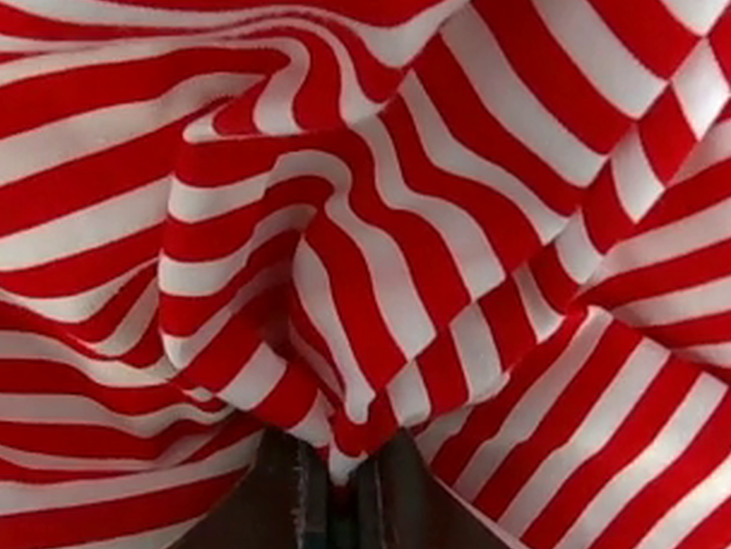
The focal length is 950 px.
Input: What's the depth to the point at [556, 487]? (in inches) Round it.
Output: 5
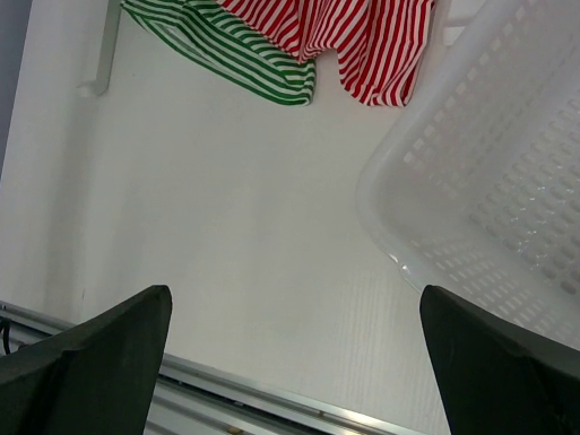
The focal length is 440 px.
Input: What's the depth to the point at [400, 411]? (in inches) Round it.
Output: 14
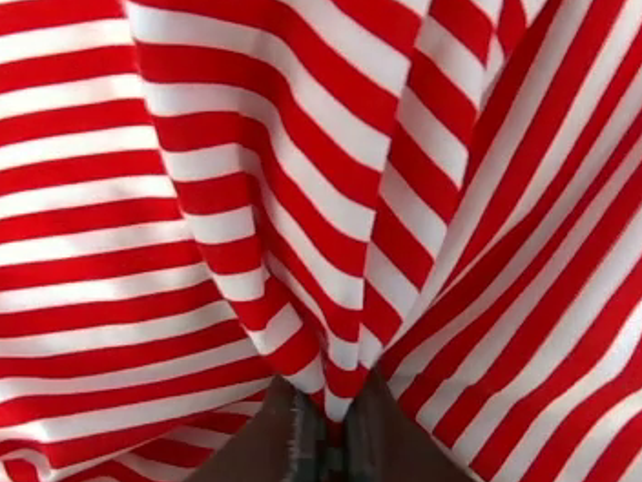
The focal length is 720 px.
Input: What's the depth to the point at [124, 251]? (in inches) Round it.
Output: 5
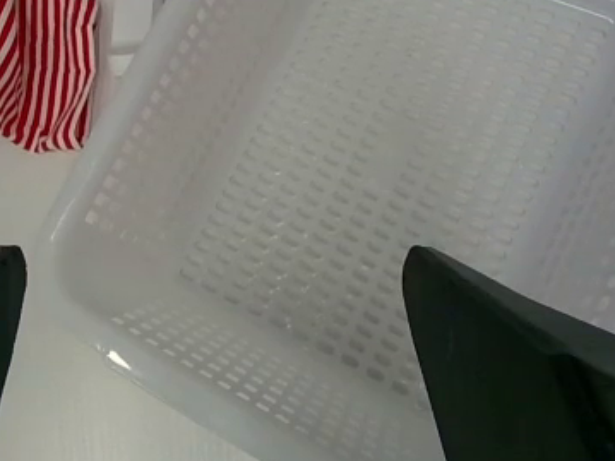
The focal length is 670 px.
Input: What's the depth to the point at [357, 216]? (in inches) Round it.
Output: 16
